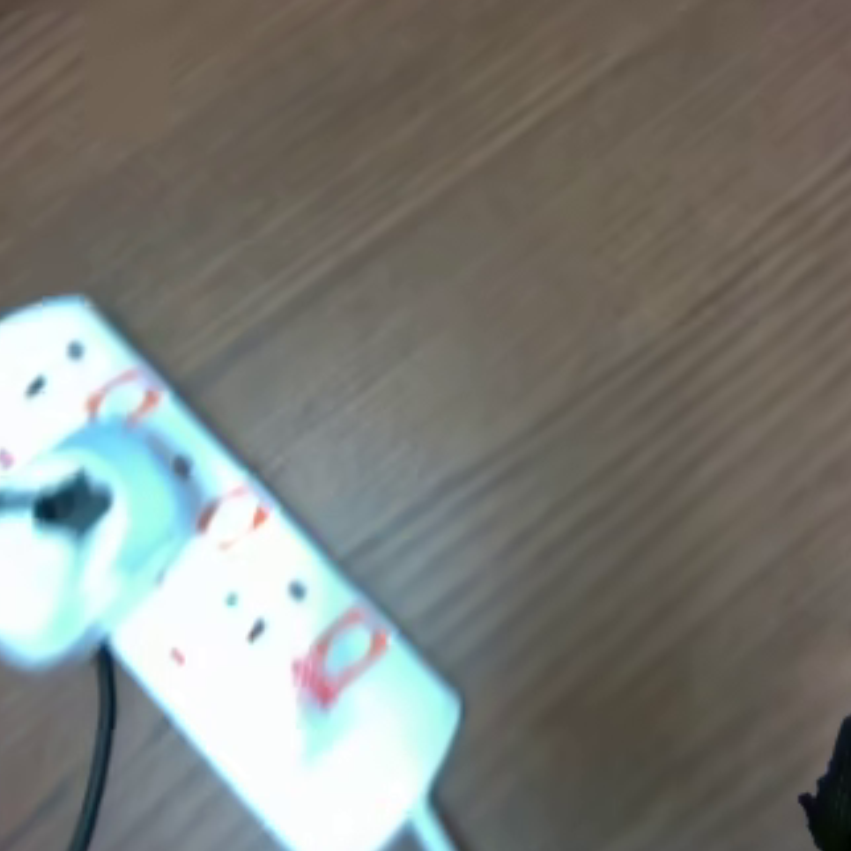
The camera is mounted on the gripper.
To line up with the socket near 199,590, the gripper must shift left.
The side offset from the fingertips to the white plug near 40,564 works out to 4.1 inches left.
